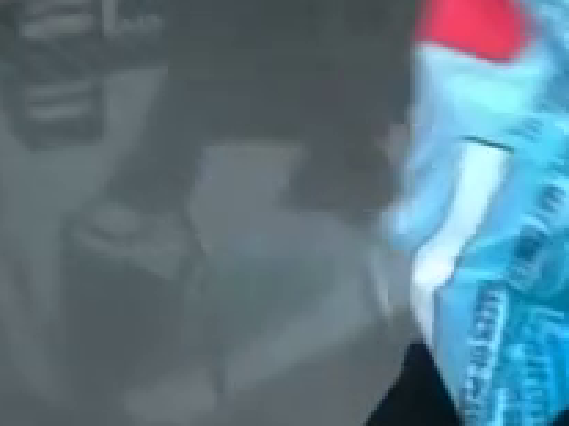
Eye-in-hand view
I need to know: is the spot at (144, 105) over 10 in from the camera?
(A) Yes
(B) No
(B)
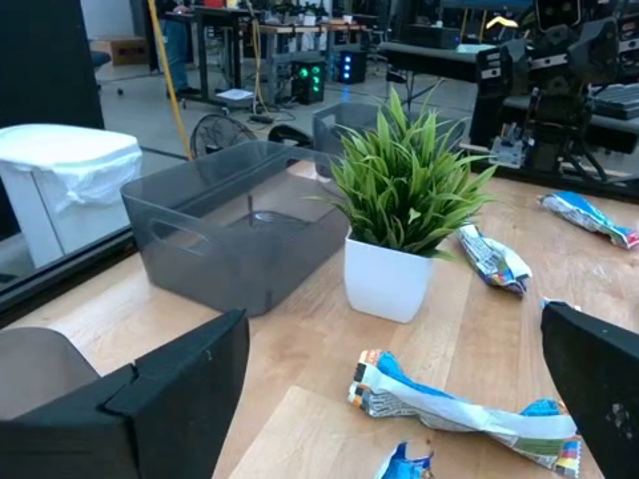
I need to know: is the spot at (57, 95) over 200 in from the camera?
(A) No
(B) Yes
(A)
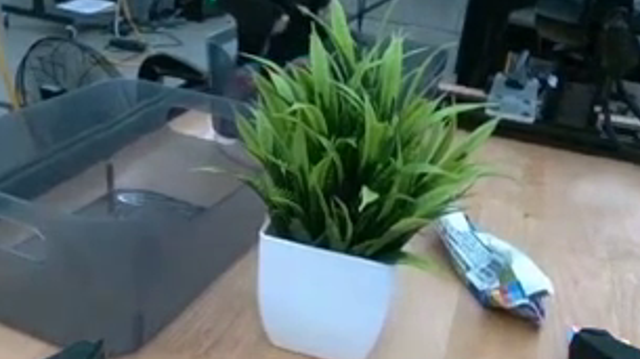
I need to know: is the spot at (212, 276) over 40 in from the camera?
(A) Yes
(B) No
(B)
